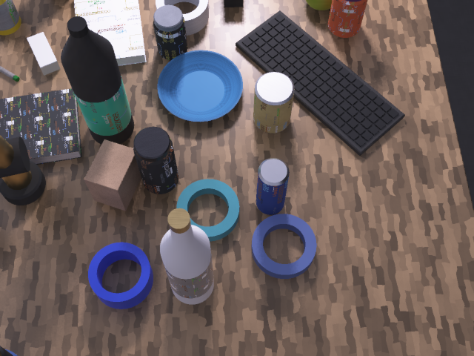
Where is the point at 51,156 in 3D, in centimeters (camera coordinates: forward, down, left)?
(120.8, -4.2, 35.3)

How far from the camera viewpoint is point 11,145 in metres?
1.072

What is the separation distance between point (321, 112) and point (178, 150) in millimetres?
293

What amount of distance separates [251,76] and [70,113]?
0.372m

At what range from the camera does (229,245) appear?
1.153 meters

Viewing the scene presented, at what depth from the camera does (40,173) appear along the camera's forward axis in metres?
1.179

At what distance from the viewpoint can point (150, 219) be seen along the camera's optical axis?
1174 millimetres

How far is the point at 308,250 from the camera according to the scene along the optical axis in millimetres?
1123

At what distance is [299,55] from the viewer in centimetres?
131.6

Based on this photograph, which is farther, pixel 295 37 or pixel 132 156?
pixel 295 37

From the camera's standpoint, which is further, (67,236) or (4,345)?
(67,236)

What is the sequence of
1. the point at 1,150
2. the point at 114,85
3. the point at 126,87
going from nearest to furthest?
the point at 1,150 → the point at 114,85 → the point at 126,87

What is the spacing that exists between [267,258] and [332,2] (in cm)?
55.5

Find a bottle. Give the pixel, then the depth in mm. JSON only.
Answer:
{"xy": [187, 259], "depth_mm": 921}

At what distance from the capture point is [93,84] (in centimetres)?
105.4

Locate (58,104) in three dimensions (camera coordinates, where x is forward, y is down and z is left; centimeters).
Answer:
(125.3, -14.6, 35.2)

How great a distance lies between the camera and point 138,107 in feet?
4.202

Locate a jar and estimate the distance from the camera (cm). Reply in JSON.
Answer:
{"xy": [155, 159], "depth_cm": 107.3}

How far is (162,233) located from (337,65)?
499 mm
